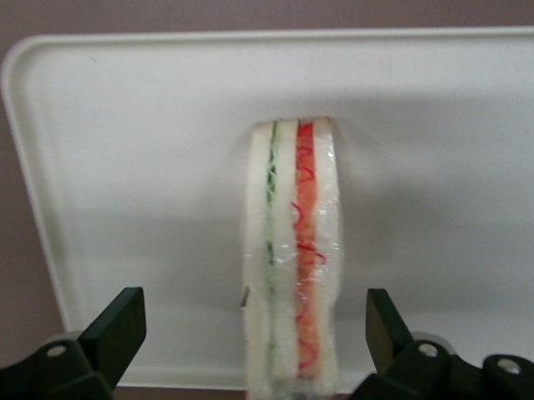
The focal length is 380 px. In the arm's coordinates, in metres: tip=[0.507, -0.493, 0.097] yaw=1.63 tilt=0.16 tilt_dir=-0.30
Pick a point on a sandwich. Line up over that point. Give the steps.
Sandwich: pixel (293, 256)
Where the gripper would land: (262, 272)
Gap right in the picture ≈ 0.014 m
Gap up in the picture ≈ 0.007 m
Picture right, in the arm's axes = (cos(yaw), sin(yaw)) = (cos(1.63), sin(1.63)) = (-0.059, 0.998)
Picture up, in the arm's axes = (-sin(yaw), cos(yaw)) = (-0.998, -0.059)
Move = gap right · picture right + gap up · picture up = 0.014 · (-0.059, 0.998) + 0.007 · (-0.998, -0.059) = (-0.008, 0.014) m
Goal = tip + move = (0.507, -0.493) + (-0.008, 0.014) = (0.499, -0.479) m
Length of the move = √((-0.008)² + 0.014²) = 0.016 m
Already lined up (within 0.02 m)? 0.016 < 0.02, so yes
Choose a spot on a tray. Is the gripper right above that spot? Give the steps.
Tray: pixel (120, 178)
Where the gripper would land: (262, 272)
Gap right in the picture ≈ -0.105 m
Gap up in the picture ≈ 0.019 m
Picture right, in the arm's axes = (cos(yaw), sin(yaw)) = (cos(1.63), sin(1.63)) = (-0.059, 0.998)
Picture up, in the arm's axes = (-sin(yaw), cos(yaw)) = (-0.998, -0.059)
Move = gap right · picture right + gap up · picture up = -0.105 · (-0.059, 0.998) + 0.019 · (-0.998, -0.059) = (-0.013, -0.106) m
Goal = tip + move = (0.507, -0.493) + (-0.013, -0.106) = (0.494, -0.599) m
Length of the move = √((-0.013)² + (-0.106)²) = 0.107 m
Lined up (within 0.02 m)? 0.107 ≥ 0.02, so no
